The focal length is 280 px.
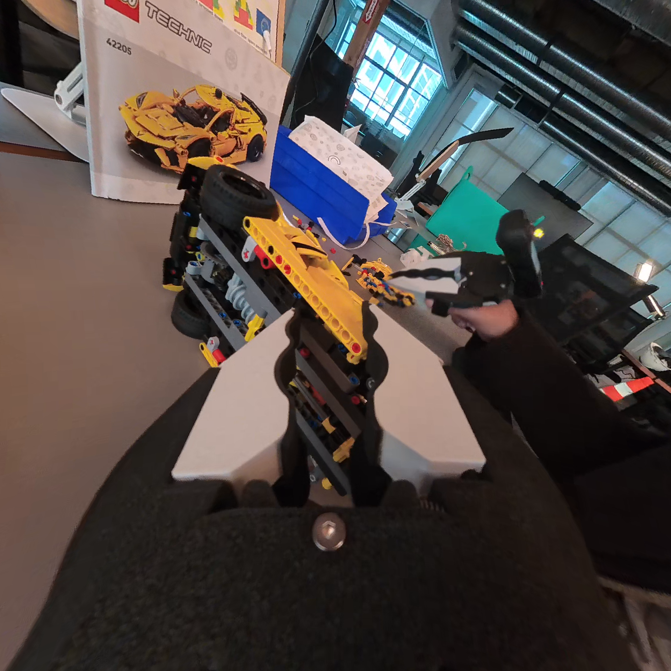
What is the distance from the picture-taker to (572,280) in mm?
1140

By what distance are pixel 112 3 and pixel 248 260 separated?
269 millimetres

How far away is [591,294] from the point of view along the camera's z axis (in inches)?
42.17

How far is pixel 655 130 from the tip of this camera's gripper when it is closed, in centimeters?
615.3

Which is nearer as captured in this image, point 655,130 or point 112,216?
point 112,216

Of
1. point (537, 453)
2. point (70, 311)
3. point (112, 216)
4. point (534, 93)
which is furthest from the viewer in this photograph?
point (534, 93)

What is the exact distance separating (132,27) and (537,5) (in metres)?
5.97

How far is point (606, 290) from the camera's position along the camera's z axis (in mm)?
1040

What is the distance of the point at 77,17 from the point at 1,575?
0.40 metres

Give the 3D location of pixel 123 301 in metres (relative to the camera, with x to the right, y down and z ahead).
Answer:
(-0.168, -0.027, 0.224)

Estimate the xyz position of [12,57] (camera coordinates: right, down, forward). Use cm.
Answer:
(-141.3, -121.6, 123.3)

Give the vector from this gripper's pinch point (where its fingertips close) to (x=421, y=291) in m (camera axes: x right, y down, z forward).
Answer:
(0.119, -0.047, 0.239)

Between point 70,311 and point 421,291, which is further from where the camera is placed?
point 421,291

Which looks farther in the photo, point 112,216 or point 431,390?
point 112,216

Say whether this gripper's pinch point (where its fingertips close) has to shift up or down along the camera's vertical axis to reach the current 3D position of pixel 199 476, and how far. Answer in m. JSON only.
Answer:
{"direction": "down", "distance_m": 0.046}

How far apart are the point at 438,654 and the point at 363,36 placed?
503.3 centimetres

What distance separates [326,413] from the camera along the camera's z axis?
16.2 cm

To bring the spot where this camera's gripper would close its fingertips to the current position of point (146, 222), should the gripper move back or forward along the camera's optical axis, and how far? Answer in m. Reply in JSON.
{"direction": "forward", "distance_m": 0.155}

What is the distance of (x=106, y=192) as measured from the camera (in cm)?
29.5

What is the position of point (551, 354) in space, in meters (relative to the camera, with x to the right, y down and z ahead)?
(0.293, 0.025, 0.383)

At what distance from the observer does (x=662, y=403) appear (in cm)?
267.5

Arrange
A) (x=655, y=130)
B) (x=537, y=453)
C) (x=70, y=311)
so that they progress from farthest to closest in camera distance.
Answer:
(x=655, y=130)
(x=537, y=453)
(x=70, y=311)

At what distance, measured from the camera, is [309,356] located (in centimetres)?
15.6

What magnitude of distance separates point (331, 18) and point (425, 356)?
21.864 ft

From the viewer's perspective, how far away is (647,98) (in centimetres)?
358.1

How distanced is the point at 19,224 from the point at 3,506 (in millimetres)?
219

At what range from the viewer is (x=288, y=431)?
7.2 cm
